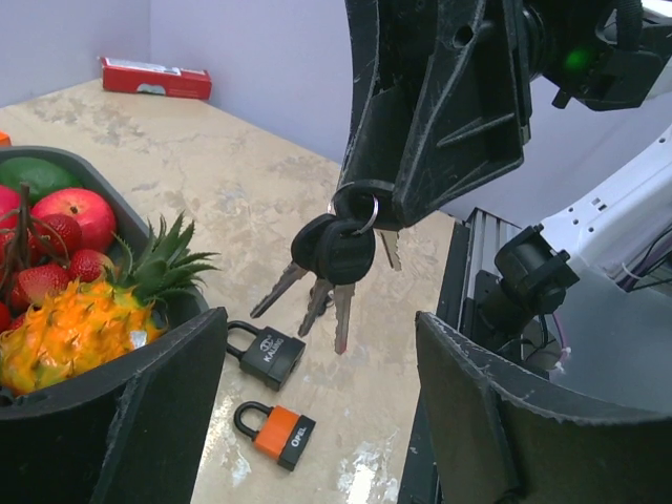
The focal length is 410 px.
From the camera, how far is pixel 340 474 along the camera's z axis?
37.4cm

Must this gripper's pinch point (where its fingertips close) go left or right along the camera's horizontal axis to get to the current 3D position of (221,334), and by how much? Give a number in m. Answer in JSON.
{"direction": "left", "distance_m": 0.034}

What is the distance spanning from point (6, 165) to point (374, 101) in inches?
17.48

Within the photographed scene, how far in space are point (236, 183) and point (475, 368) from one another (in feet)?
1.962

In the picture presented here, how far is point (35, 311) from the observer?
1.038 feet

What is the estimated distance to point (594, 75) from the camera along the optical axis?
25.7cm

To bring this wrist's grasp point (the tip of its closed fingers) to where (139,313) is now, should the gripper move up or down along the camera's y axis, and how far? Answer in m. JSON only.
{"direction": "down", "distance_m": 0.022}

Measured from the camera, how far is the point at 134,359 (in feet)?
0.321

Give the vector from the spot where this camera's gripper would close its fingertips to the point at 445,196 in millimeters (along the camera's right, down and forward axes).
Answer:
(52, -49, 26)

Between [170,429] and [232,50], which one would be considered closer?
[170,429]

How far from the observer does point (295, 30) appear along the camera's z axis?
71.5 cm

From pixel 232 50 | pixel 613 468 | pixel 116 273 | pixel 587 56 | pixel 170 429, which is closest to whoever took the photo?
pixel 613 468

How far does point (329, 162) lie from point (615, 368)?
573mm

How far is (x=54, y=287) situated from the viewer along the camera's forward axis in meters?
0.341

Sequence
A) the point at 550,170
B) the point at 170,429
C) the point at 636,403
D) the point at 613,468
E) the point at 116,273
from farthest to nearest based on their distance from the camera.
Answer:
the point at 550,170
the point at 636,403
the point at 116,273
the point at 170,429
the point at 613,468

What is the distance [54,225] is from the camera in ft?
1.180

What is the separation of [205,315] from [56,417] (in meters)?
0.076

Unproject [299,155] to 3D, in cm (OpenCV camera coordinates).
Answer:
(-8.0, -18.4, 75.9)

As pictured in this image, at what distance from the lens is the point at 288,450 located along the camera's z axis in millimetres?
352

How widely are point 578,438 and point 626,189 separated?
48.2 cm

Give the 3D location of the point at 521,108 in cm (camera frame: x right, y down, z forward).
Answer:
(8.6, -7.1, 19.6)

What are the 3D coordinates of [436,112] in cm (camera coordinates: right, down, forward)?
(3.8, -5.7, 16.4)

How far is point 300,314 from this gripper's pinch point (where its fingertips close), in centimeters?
35.1

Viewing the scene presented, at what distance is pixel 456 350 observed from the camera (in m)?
0.105

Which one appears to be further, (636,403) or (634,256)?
(634,256)

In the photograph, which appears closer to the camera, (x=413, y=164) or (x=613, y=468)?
(x=613, y=468)
